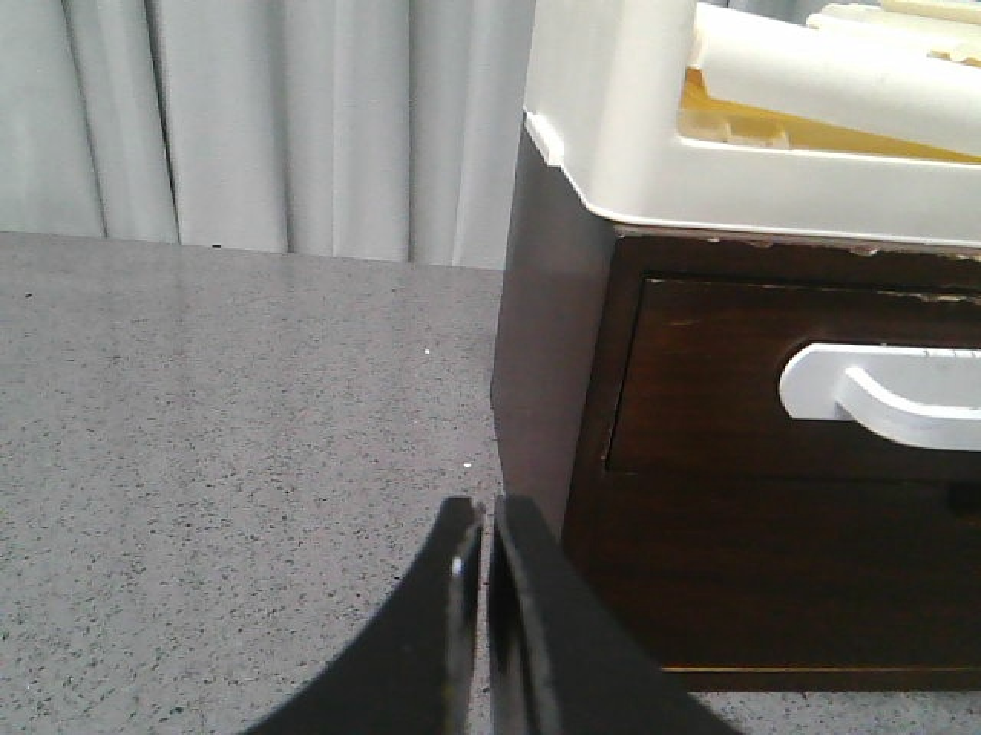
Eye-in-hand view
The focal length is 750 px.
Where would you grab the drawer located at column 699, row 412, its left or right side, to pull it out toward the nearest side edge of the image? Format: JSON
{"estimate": "right"}

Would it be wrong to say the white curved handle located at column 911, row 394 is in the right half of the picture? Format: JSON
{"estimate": "no"}

